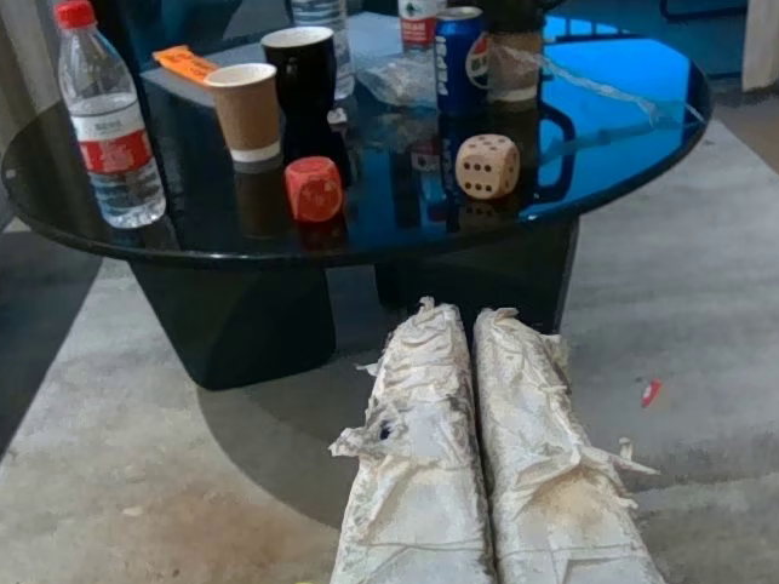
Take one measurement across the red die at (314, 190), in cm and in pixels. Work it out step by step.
Physical span ≈ 6.1 cm
Opposite edges: (308, 158), (320, 221)
Span in the image = √((320 - 308)² + (221 - 158)²) = 64 px
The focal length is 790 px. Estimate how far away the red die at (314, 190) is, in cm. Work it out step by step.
Depth = focal length · physical span / span in the image = 790 · 6.1 / 64 = 75.3 cm
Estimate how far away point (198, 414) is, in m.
1.241
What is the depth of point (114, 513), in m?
1.089
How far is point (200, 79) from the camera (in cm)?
118.3
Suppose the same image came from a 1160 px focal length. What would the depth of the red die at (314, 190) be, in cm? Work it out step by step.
Depth = focal length · physical span / span in the image = 1160 · 6.1 / 64 = 110.6 cm
